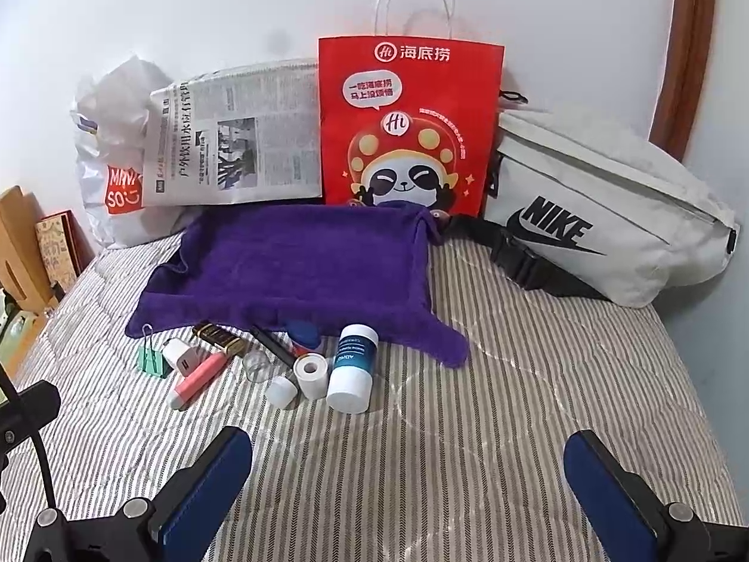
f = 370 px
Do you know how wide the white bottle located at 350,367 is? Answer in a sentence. I'd say 3.4 cm.
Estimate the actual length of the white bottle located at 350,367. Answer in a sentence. I make the white bottle located at 350,367 about 8.0 cm.
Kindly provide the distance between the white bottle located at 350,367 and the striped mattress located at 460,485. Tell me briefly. Around 13.0 cm.
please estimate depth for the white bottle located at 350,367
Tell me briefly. 29.8 cm from the camera.
